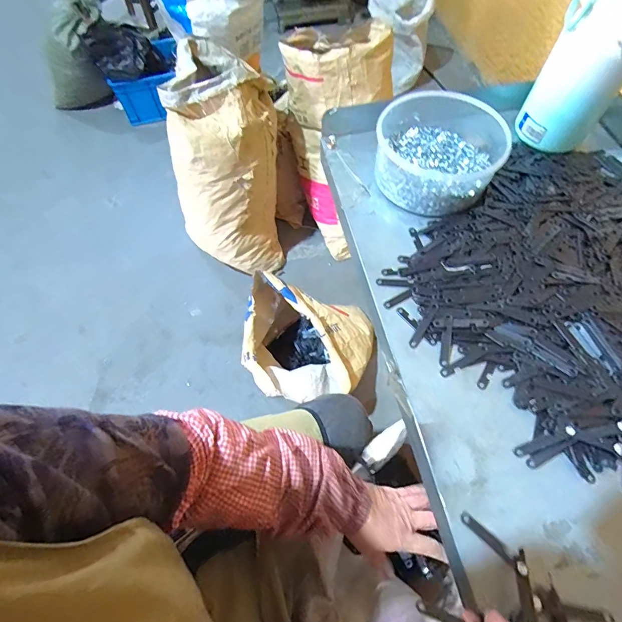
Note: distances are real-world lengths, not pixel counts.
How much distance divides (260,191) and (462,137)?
856 millimetres

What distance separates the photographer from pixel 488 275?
39.4cm

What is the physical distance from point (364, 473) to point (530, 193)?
0.459m

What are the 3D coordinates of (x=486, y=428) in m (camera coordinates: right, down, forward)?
(0.156, 0.105, 0.330)

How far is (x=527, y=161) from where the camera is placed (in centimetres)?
49.1

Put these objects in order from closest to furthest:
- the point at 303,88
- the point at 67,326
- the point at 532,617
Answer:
the point at 532,617 → the point at 303,88 → the point at 67,326

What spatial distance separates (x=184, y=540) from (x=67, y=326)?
1.544 metres

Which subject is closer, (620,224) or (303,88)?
(620,224)

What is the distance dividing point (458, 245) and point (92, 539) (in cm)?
41.0

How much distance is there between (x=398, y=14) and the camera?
1.781 m

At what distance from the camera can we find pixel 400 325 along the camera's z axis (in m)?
0.381

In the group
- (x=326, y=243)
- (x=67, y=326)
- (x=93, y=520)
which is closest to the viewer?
(x=93, y=520)

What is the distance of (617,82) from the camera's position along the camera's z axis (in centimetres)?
42.2

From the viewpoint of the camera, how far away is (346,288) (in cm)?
136.3

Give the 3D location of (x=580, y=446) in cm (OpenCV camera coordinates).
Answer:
(23.3, 11.7, 32.0)

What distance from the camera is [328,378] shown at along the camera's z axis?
3.578 feet

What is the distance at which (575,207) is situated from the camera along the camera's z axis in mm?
434

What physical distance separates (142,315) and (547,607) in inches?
62.66

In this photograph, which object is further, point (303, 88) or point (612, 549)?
point (303, 88)

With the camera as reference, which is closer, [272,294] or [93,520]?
[93,520]

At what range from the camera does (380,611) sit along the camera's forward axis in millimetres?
517

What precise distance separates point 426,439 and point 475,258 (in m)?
0.204

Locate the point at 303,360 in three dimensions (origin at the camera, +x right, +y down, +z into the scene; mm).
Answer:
(-26, 163, 1219)
